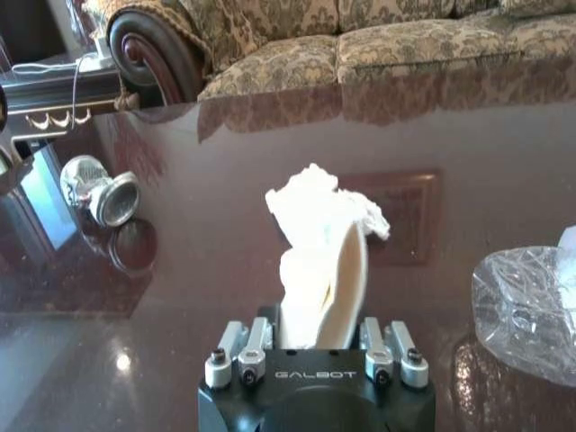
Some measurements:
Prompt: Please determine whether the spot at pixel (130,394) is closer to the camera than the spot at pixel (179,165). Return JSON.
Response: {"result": true}

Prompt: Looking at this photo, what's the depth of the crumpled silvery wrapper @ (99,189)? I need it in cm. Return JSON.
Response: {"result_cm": 33.9}

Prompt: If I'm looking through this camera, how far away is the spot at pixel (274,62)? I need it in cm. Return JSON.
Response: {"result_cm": 111.7}

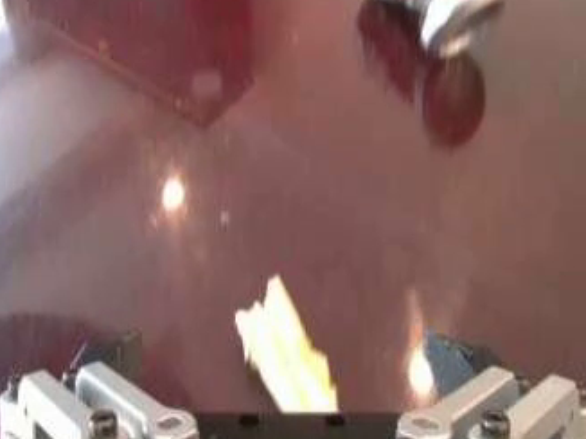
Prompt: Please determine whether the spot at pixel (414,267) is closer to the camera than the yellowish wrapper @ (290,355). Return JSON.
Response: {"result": false}

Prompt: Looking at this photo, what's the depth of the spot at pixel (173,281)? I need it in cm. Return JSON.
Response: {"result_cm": 29.9}

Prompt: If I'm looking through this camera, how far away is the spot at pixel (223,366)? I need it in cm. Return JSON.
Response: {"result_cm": 27.2}

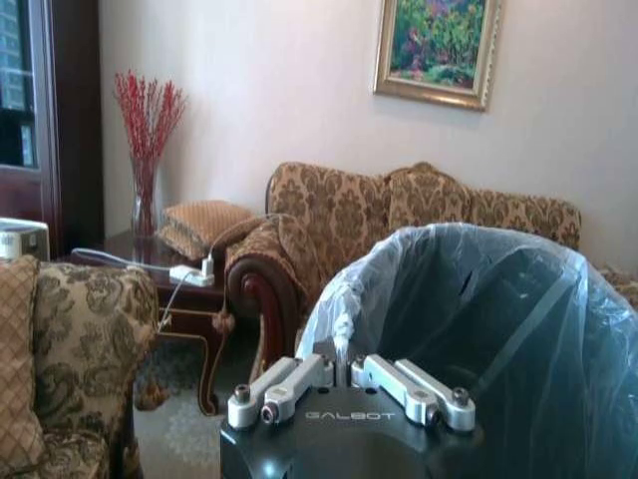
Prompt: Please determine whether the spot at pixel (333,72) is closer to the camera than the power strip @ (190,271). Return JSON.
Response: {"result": false}

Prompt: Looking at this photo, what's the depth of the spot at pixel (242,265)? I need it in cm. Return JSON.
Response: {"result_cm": 141.8}

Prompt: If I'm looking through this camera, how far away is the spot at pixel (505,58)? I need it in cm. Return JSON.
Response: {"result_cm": 228.2}

